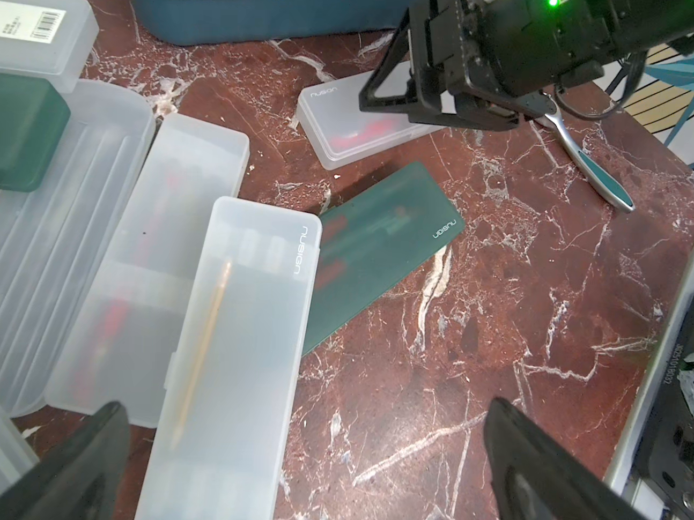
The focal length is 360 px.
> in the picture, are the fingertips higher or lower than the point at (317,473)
higher
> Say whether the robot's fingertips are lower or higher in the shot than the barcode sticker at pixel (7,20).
lower
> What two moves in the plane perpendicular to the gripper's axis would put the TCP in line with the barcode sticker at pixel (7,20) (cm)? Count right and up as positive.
-21.6, 8.5
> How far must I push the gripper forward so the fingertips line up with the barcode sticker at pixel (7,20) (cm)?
22.9
